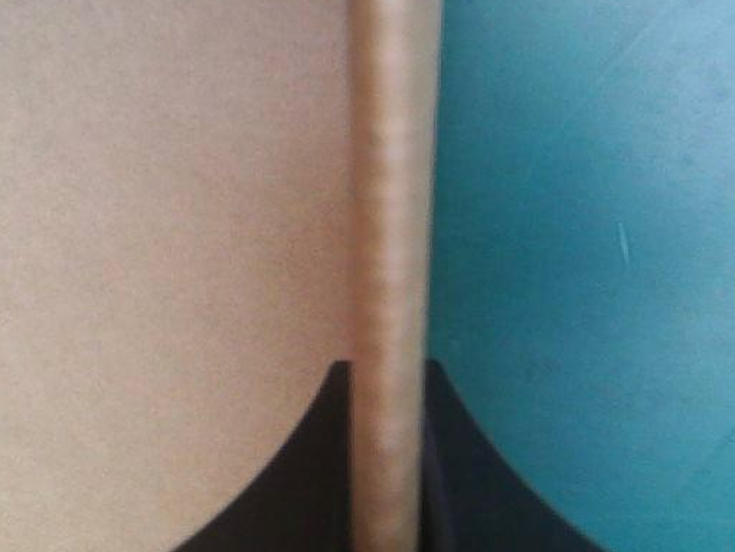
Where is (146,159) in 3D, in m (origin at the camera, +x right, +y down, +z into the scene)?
(-0.049, -0.026, 0.159)

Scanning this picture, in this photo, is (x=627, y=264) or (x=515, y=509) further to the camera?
(x=627, y=264)

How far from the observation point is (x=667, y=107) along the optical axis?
0.150 metres

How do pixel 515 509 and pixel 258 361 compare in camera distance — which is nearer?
pixel 515 509

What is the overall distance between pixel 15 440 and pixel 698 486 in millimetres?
170

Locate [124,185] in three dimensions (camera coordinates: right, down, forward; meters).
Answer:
(-0.055, -0.021, 0.162)

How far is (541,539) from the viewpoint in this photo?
0.072 meters

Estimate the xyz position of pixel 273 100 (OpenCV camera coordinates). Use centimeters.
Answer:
(-2.0, -3.7, 14.9)

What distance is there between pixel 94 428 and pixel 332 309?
0.232 feet

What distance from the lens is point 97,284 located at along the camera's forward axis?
17.1 cm

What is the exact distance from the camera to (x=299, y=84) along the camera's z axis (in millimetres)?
146

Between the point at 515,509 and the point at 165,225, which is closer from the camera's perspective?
the point at 515,509

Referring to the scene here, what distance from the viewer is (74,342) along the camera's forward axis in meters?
0.177

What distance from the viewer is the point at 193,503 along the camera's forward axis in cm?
18.7

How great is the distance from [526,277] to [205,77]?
0.086m

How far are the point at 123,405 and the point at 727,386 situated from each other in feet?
0.474

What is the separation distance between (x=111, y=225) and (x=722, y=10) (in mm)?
139

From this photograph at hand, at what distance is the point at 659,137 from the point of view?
152 mm

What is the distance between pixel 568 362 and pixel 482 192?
4.6cm

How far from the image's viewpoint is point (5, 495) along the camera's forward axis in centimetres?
19.6

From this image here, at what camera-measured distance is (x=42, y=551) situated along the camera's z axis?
20.1 centimetres
